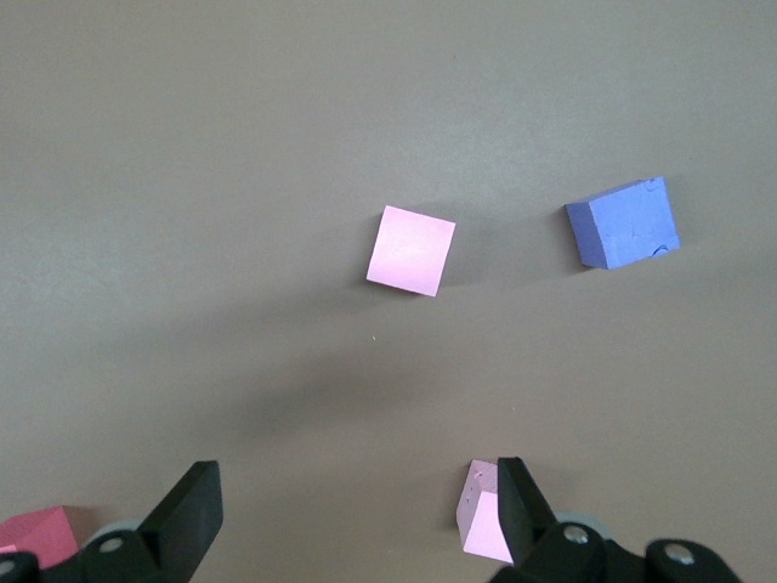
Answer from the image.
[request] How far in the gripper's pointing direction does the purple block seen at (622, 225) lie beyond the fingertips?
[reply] 22.0 centimetres
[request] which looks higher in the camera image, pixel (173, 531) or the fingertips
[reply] the fingertips
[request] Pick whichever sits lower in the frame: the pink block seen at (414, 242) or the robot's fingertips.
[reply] the robot's fingertips
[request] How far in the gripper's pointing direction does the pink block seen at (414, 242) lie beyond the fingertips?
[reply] 22.7 centimetres
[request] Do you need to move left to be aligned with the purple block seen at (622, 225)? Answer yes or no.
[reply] no
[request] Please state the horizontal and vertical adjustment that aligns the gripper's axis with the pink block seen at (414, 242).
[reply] right: 3.2 centimetres, then up: 7.5 centimetres
